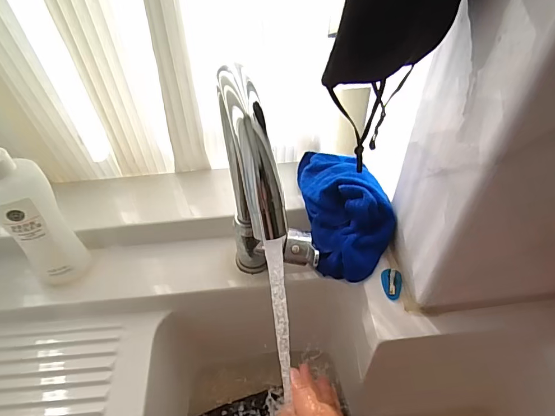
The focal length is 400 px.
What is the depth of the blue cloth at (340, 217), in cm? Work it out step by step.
Endpoints: (333, 154), (361, 281)
Physical size ≈ 16.7 cm
Apparent size = sqrt((361 - 333)^2 + (281 - 154)^2) = 130 px
Distance from the camera = focal length * physical size / apparent size = 400 * 16.7 / 130 = 51.4 cm
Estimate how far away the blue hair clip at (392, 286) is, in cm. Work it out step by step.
Endpoints: (389, 268), (394, 301)
Physical size ≈ 3.8 cm
Apparent size = sqrt((394 - 389)^2 + (301 - 268)^2) = 33 px
Distance from the camera = focal length * physical size / apparent size = 400 * 3.8 / 33 = 46.1 cm
